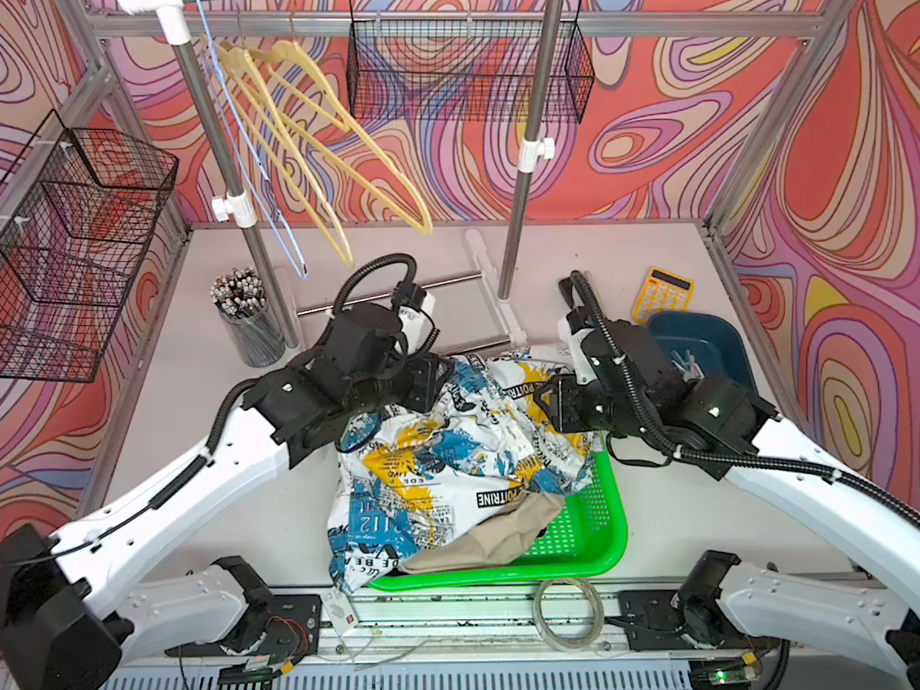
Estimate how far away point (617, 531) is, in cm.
74.1
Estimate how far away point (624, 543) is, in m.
0.73
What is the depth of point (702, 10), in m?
0.92
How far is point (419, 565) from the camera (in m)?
0.73
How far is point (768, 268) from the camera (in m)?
1.08
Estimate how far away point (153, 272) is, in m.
1.16
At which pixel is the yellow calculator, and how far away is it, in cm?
(660, 291), 109.1 cm
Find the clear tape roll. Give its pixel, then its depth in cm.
(541, 627), 73.2 cm
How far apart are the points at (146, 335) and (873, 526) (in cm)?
111.7
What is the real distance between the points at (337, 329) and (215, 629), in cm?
36.2
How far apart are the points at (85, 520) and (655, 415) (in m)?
0.49
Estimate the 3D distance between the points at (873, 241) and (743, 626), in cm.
57.3
